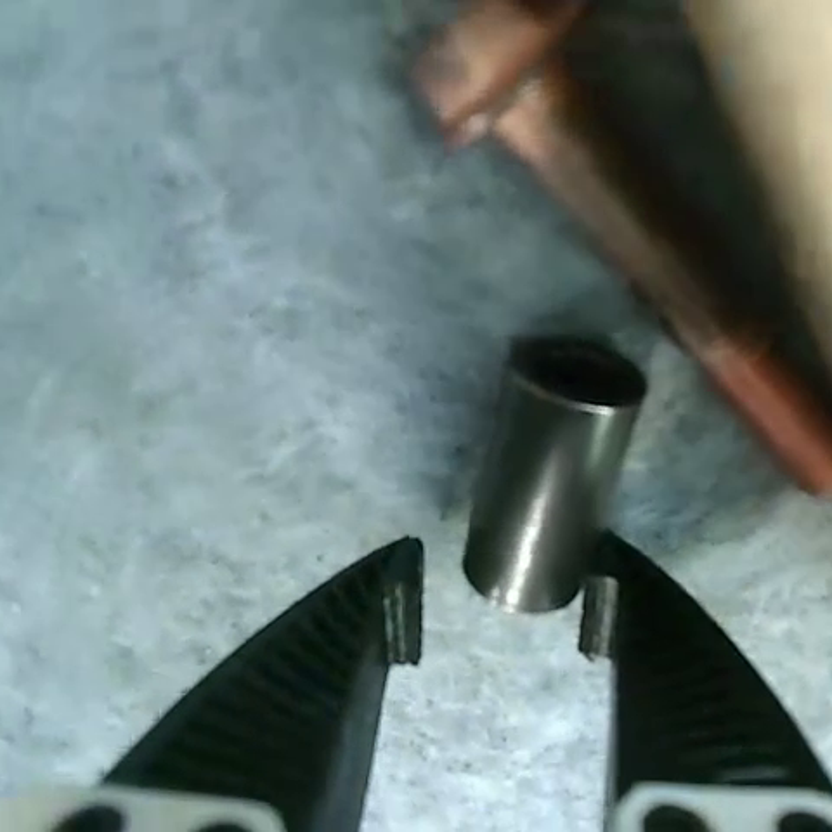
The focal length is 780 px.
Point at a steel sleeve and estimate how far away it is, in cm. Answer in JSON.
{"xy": [553, 467], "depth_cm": 9.3}
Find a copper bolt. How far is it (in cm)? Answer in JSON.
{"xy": [656, 295], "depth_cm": 8.8}
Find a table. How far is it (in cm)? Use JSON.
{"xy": [136, 345], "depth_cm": 11.0}
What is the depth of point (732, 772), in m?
0.080
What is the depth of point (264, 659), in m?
0.095
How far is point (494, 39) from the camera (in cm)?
7.1
